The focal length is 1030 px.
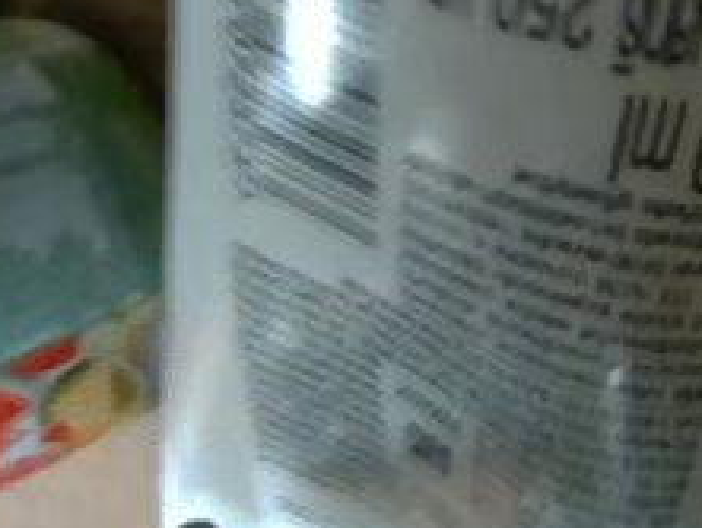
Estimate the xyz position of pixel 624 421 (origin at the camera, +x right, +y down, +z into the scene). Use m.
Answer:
(0.018, 0.010, 0.067)

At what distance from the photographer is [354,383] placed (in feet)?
0.268

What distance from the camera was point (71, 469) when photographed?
24.1 cm

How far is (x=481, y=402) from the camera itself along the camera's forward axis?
0.073 meters

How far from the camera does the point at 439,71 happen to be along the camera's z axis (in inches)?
2.30

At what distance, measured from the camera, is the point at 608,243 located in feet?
0.194

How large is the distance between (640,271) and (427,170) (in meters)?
0.014

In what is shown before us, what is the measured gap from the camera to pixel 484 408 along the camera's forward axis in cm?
7.4

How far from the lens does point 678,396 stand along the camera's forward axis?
65 mm

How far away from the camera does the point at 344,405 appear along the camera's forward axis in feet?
0.278

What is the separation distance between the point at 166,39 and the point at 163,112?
0.012 meters

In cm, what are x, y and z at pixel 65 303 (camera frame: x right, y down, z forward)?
(-3.7, 0.5, 14.4)

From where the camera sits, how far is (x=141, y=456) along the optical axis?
0.213m

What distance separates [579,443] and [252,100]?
0.105ft

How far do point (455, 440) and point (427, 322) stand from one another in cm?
1.2

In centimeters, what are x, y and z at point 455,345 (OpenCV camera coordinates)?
(0.7, 0.6, 7.1)
